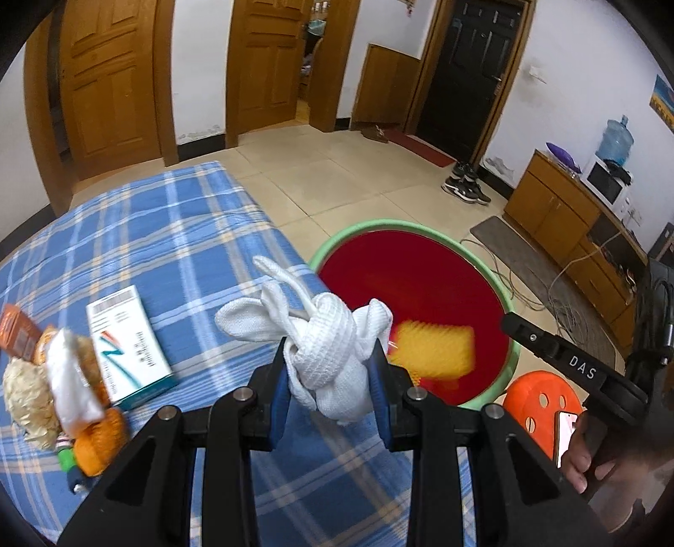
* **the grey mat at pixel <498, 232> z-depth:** 4.7 feet
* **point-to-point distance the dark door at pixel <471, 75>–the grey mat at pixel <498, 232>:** 5.5 feet
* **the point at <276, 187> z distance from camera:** 4.3 feet
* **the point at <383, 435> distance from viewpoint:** 0.2 feet
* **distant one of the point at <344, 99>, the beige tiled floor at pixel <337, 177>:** The point at <344, 99>
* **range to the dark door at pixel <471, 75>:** 5.5 feet
